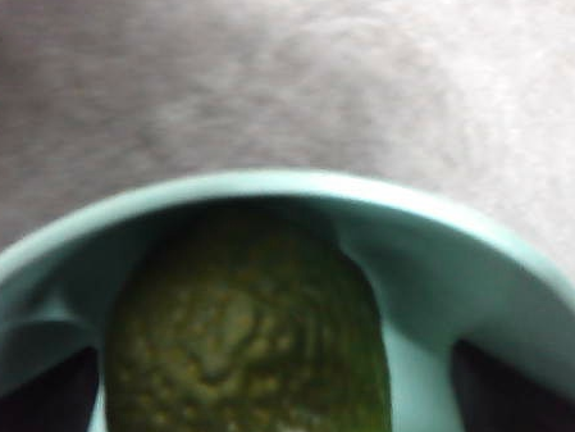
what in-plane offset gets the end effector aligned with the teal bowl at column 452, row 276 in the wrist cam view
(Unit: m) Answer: Right: 0.035 m, up: 0.018 m
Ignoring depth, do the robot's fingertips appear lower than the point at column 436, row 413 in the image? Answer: No
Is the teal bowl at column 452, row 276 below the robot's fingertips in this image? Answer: No
